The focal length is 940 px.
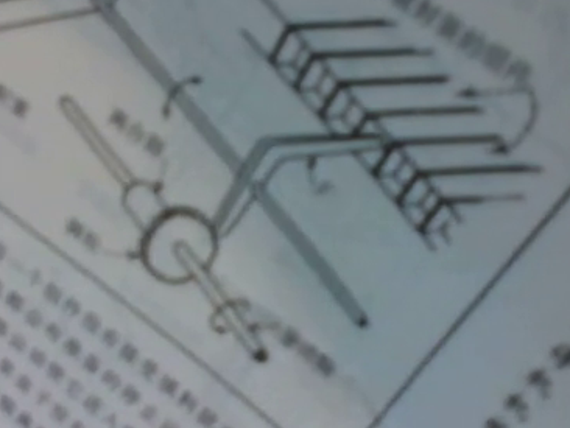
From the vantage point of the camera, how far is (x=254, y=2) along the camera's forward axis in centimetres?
10.5

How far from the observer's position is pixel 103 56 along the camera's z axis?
11.3 centimetres

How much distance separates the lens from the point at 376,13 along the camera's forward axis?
10.2cm

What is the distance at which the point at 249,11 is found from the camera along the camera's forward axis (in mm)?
106

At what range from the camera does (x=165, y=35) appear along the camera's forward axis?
0.110m

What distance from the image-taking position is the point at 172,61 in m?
0.110

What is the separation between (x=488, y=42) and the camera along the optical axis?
10.0cm

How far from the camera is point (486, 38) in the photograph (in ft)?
0.327

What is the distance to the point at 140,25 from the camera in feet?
0.361
